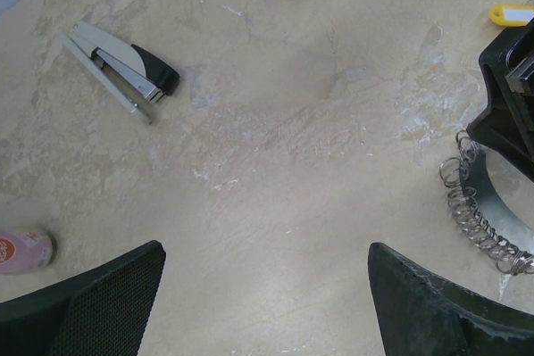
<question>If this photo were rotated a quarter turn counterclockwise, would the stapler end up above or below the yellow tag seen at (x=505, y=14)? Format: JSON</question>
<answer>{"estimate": "below"}</answer>
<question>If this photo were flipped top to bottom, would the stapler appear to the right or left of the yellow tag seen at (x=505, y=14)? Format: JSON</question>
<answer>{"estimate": "left"}</answer>
